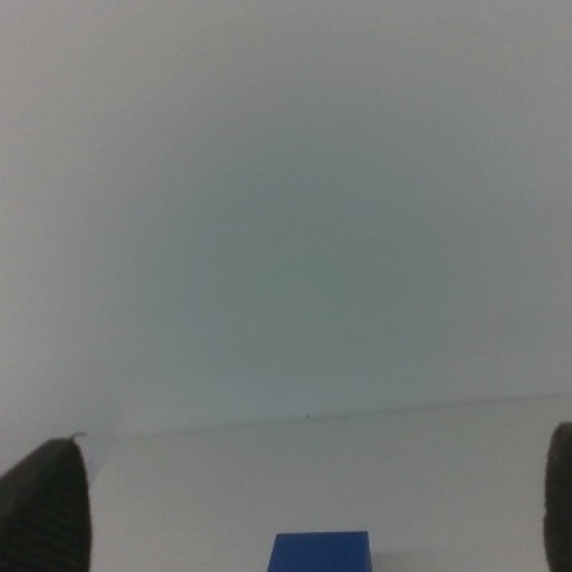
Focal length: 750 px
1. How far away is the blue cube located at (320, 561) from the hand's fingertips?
0.285 meters
